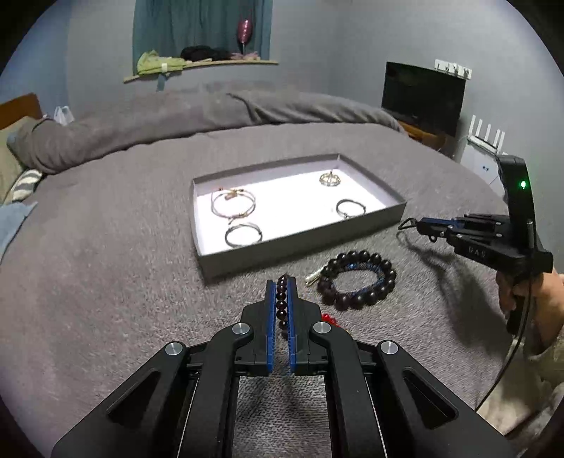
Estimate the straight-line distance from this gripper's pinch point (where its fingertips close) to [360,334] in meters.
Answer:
0.10

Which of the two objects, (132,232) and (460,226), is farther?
(132,232)

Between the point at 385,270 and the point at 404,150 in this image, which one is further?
the point at 404,150

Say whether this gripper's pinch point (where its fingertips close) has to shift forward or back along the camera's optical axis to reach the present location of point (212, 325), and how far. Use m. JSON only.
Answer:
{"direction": "forward", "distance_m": 0.050}

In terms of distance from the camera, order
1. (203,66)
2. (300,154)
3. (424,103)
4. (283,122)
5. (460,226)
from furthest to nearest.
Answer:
1. (203,66)
2. (424,103)
3. (283,122)
4. (300,154)
5. (460,226)

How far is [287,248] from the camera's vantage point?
0.24 m

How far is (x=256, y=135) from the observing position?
621mm

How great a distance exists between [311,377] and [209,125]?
754 millimetres

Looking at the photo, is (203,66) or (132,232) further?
(203,66)

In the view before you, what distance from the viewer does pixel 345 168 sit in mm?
411

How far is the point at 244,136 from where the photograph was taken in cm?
61.2

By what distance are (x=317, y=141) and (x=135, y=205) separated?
502 millimetres

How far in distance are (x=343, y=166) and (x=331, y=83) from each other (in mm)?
2467

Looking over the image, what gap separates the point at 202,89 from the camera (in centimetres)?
96.4

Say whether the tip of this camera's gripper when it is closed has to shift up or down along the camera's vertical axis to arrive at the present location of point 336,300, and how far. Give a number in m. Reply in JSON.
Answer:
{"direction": "down", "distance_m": 0.031}

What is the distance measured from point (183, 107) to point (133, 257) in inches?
25.74

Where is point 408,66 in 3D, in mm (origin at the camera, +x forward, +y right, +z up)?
(1059, 954, 1259)

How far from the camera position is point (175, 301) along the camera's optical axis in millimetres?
199

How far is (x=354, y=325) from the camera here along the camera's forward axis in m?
0.18

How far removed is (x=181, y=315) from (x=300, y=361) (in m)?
0.17

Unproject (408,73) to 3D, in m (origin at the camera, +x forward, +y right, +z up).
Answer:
(1.099, 0.950, 1.206)

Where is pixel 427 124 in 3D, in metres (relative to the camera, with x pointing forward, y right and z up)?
(1.161, 1.046, 0.777)

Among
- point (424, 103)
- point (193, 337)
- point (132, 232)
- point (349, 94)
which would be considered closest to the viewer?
point (193, 337)

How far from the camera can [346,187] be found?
37.3cm

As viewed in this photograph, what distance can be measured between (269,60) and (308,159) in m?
2.23

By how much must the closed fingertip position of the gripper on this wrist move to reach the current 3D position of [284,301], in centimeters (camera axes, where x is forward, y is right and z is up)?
(-1.5, 0.2, -0.3)

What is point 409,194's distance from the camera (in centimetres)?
37.1
